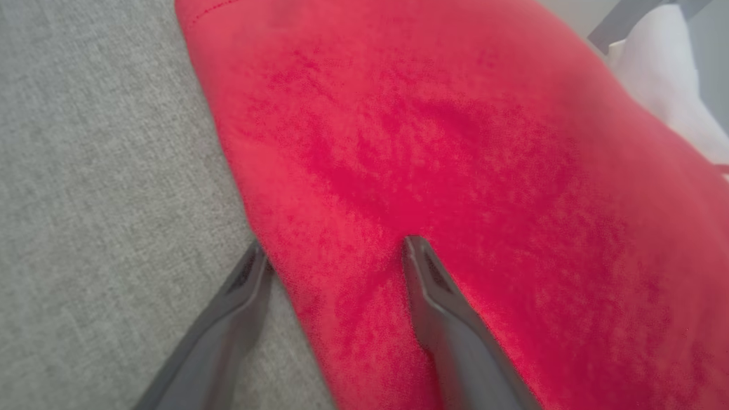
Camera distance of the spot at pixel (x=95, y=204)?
~8.4 cm.
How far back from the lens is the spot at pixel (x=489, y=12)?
~11.1 cm.
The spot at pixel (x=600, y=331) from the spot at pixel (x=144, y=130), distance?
~13.9 cm.
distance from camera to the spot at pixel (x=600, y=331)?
~9.8 cm.
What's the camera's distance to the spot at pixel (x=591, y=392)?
~9.6 cm.
